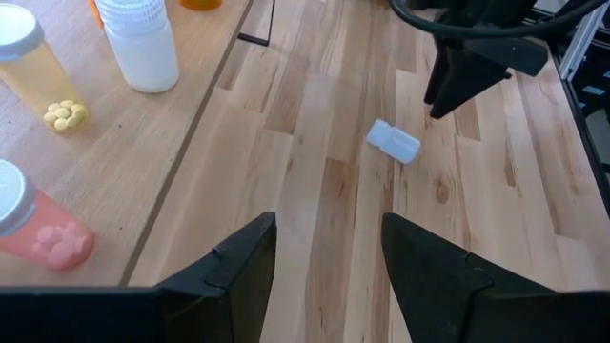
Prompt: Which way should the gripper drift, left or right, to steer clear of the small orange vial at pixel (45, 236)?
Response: right

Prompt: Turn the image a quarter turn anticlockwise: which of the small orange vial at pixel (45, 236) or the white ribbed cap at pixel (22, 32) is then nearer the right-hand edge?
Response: the small orange vial

